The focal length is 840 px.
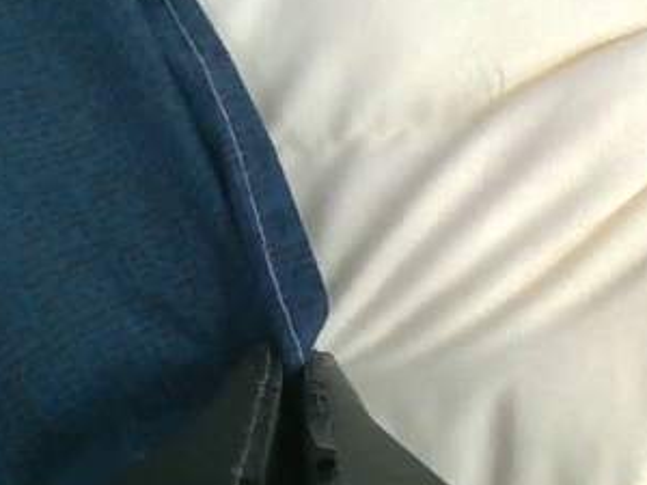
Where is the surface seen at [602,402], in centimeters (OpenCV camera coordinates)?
(5.7, 3.3, 17.3)

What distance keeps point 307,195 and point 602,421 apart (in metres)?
0.08

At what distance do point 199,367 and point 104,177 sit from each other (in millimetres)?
38

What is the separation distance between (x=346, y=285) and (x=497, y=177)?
0.04 meters

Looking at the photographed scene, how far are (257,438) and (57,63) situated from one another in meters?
0.09

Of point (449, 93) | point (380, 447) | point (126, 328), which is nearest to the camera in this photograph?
point (380, 447)

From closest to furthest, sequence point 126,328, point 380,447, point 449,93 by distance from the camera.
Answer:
point 380,447 < point 126,328 < point 449,93

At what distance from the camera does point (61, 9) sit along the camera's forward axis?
0.16 meters

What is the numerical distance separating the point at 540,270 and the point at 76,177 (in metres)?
0.09

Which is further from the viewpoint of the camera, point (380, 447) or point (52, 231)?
point (52, 231)

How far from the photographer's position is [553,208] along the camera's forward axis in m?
0.17

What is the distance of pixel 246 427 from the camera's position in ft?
0.34

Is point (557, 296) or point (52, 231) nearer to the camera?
point (52, 231)

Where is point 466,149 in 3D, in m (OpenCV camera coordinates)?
(0.028, -0.018, 0.168)

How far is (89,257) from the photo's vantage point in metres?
0.15

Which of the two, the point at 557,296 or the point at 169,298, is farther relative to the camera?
the point at 557,296

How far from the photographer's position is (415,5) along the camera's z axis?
6.62 inches

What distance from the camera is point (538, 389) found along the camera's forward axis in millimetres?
171

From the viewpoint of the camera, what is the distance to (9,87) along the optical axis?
0.15m

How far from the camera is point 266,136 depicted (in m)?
0.16

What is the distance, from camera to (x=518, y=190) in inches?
6.57

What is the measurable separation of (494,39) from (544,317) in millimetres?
57

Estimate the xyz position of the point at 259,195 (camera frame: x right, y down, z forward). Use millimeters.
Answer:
(-12, -9, 157)
